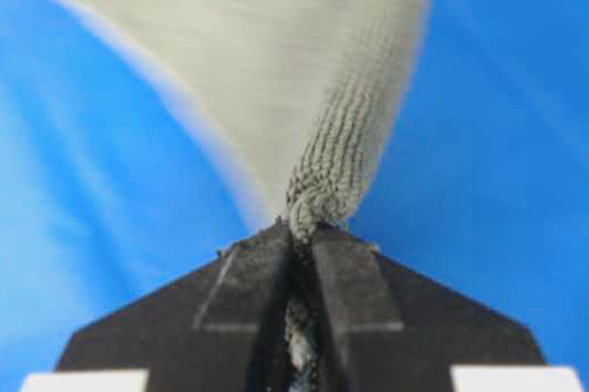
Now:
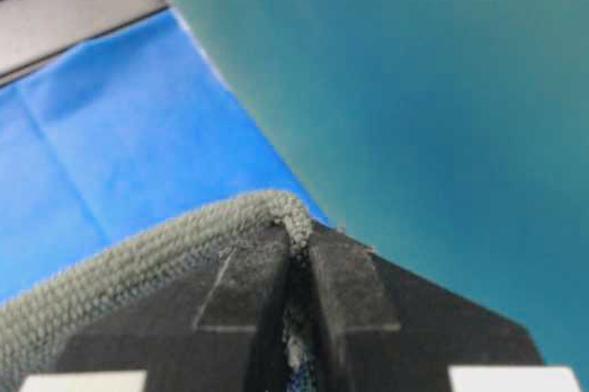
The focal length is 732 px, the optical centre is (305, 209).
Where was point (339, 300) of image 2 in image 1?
on the gripper
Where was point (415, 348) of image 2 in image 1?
on the gripper
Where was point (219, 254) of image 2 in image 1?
moved
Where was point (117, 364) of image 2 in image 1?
on the gripper
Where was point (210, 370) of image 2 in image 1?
on the gripper
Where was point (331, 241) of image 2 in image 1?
on the gripper
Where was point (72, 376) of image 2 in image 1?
on the gripper
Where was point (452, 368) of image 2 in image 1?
on the gripper
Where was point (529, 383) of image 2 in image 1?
on the gripper
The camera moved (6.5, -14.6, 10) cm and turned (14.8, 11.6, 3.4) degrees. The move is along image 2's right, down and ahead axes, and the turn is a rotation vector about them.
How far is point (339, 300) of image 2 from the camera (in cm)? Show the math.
In image 1: it moves with the camera, so can't triangulate
Depth ≈ 10.0 cm
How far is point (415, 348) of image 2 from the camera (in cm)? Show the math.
In image 1: it moves with the camera, so can't triangulate
Depth ≈ 8.2 cm
